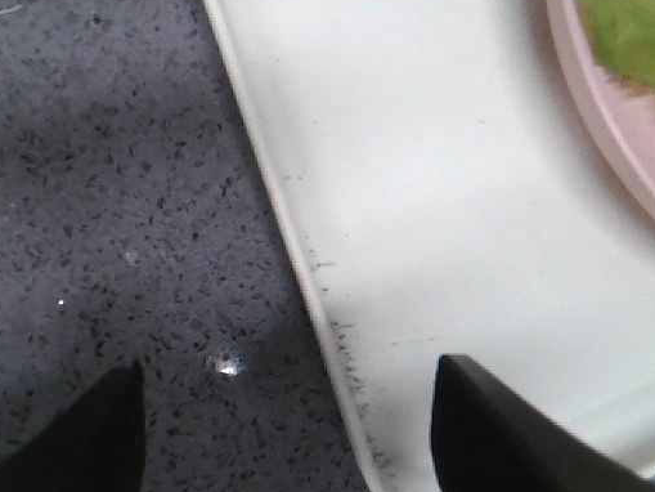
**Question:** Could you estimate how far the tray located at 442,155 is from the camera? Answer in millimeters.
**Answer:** The camera is 184 millimeters from the tray located at 442,155.

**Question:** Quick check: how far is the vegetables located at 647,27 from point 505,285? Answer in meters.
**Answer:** Best guess: 0.086 meters.

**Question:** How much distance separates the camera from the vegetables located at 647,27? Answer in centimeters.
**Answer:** Looks like 19.3 centimeters.

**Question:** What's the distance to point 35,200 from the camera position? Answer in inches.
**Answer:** Maybe 6.0 inches.

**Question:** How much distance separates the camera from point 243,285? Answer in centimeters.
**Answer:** Close to 16.5 centimeters.

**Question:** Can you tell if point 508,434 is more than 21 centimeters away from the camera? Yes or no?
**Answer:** No

